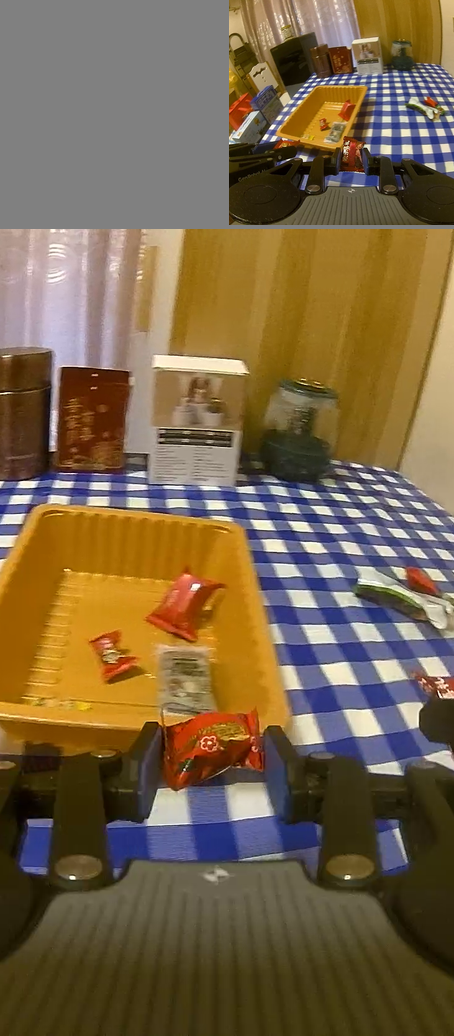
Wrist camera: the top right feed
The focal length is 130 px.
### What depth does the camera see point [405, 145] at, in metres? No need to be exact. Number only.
0.29

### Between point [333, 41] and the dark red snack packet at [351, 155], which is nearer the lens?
dark red snack packet at [351, 155]

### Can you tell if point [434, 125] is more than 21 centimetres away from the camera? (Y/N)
Y

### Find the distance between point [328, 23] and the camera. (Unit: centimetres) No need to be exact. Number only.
133

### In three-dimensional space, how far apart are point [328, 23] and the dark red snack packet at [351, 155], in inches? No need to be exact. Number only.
66

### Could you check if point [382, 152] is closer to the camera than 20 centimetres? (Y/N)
N

